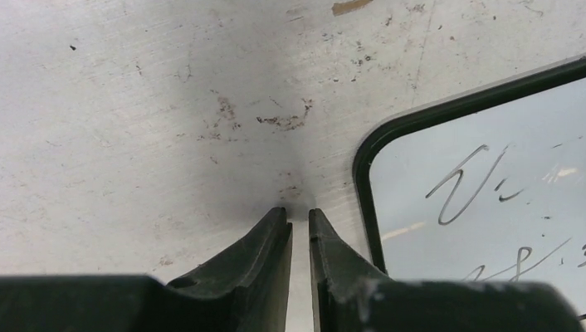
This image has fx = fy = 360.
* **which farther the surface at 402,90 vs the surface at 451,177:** the surface at 451,177
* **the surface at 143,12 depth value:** 10 cm
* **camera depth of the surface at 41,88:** 11 cm
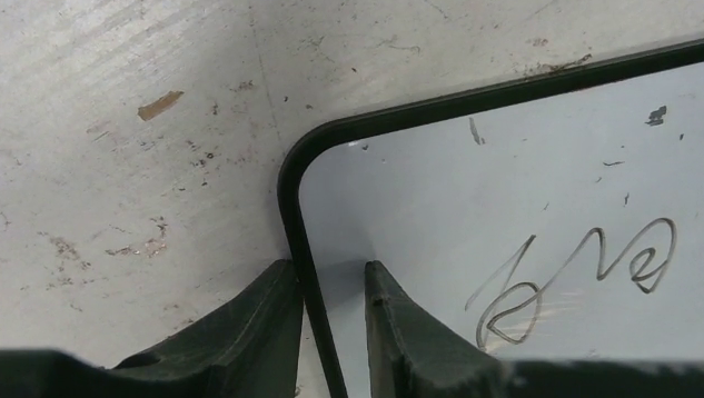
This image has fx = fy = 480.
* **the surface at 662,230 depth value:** 17 cm
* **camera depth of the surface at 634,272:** 18 cm
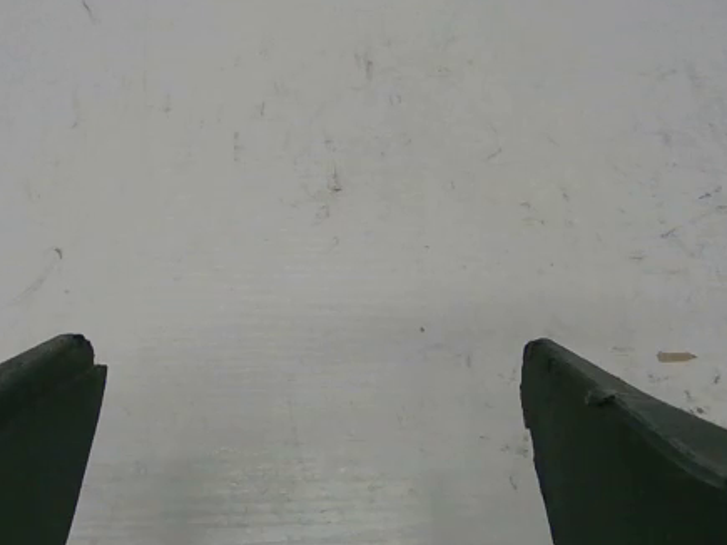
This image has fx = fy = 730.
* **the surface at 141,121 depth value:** 27 cm
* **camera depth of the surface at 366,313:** 23 cm
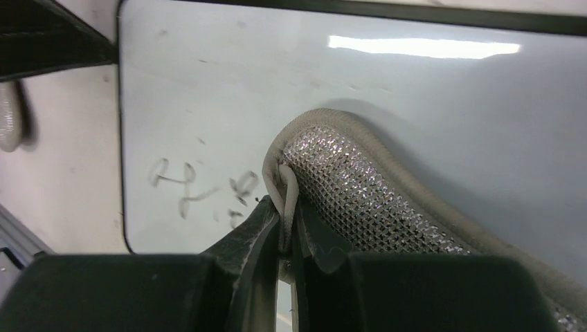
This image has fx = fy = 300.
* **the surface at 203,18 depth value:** 17 cm
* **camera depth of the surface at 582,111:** 9 cm
